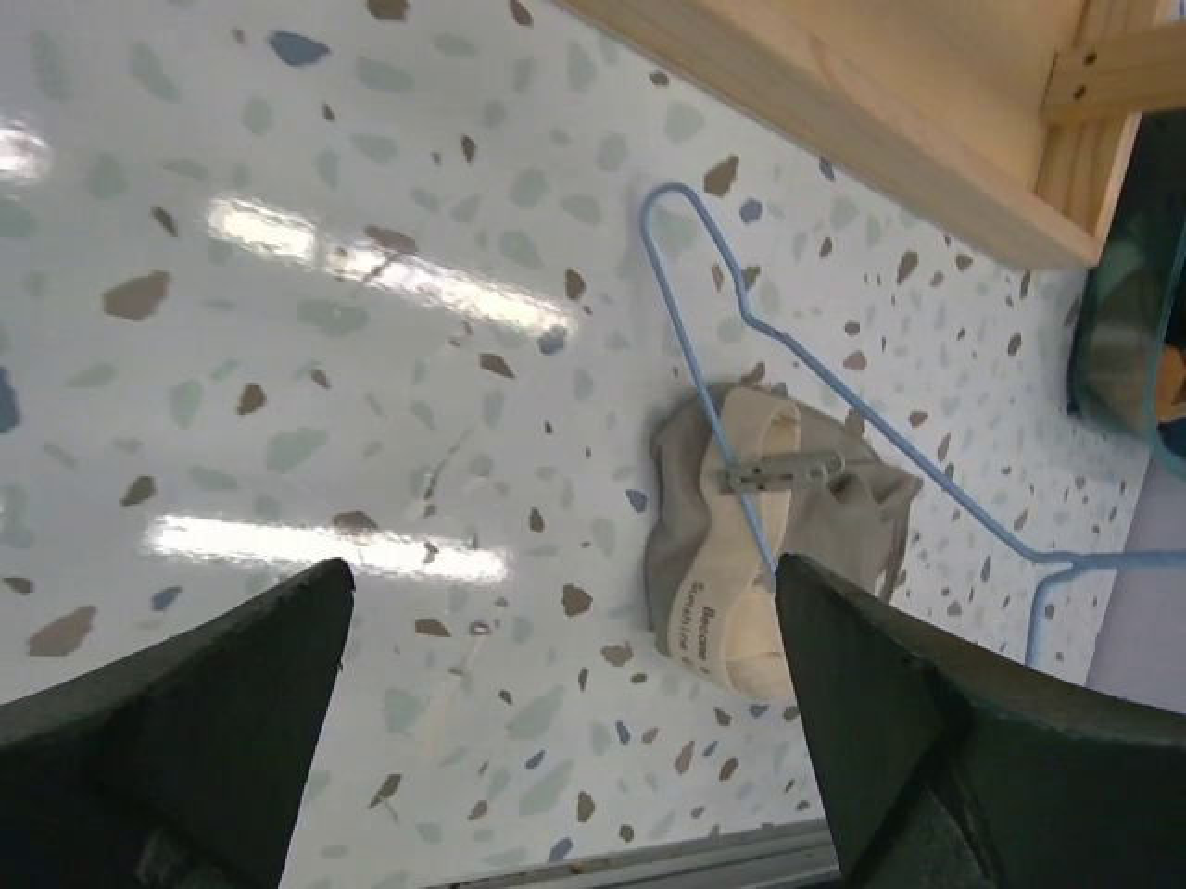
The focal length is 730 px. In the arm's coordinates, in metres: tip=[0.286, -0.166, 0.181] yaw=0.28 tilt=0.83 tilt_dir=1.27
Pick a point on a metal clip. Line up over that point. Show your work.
Metal clip: pixel (779, 476)
Where the gripper would land: (360, 446)
Error right in the picture ≈ 0.159 m
Error up in the picture ≈ -0.016 m
Picture right, in the arm's axes = (cos(yaw), sin(yaw)) = (cos(0.28), sin(0.28)) = (0.961, 0.276)
Picture up, in the arm's axes = (-sin(yaw), cos(yaw)) = (-0.276, 0.961)
Move = error right * picture right + error up * picture up = 0.159 * (0.961, 0.276) + (-0.016) * (-0.276, 0.961) = (0.157, 0.029) m
Goal = tip + move = (0.286, -0.166) + (0.157, 0.029) = (0.443, -0.137) m
Distance to move = sqrt(0.157^2 + 0.029^2) = 0.160 m
Lined up already (within 0.02 m)? 0.160 >= 0.02, so no
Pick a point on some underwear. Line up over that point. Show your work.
Underwear: pixel (714, 575)
Where the gripper would land: (360, 446)
Error right in the picture ≈ 0.151 m
Error up in the picture ≈ -0.068 m
Picture right, in the arm's axes = (cos(yaw), sin(yaw)) = (cos(0.28), sin(0.28)) = (0.961, 0.276)
Picture up, in the arm's axes = (-sin(yaw), cos(yaw)) = (-0.276, 0.961)
Move = error right * picture right + error up * picture up = 0.151 * (0.961, 0.276) + (-0.068) * (-0.276, 0.961) = (0.164, -0.024) m
Goal = tip + move = (0.286, -0.166) + (0.164, -0.024) = (0.450, -0.190) m
Distance to move = sqrt(0.164^2 + (-0.024)^2) = 0.166 m
Lined up already (within 0.02 m)? 0.166 >= 0.02, so no
